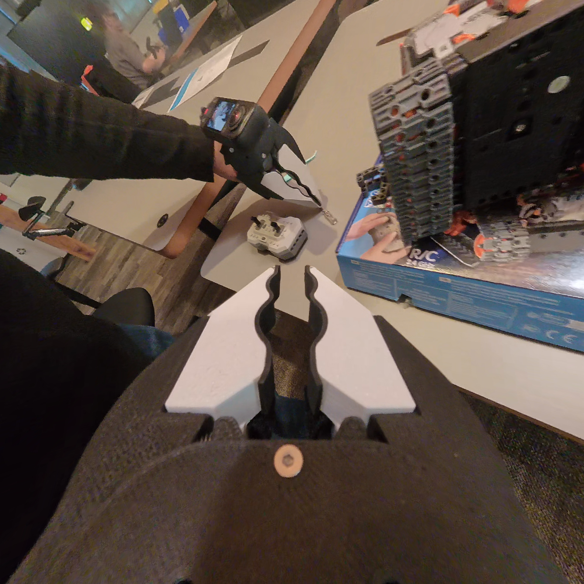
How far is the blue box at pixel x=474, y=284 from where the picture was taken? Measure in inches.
roughly 8.0 inches

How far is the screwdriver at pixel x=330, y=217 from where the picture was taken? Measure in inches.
roughly 15.1 inches

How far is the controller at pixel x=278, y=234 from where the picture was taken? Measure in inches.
roughly 14.8 inches

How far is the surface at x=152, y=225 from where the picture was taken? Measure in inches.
roughly 20.6 inches

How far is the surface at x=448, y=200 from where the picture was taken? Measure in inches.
roughly 7.1 inches

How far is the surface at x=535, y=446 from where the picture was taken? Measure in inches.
roughly 26.8 inches

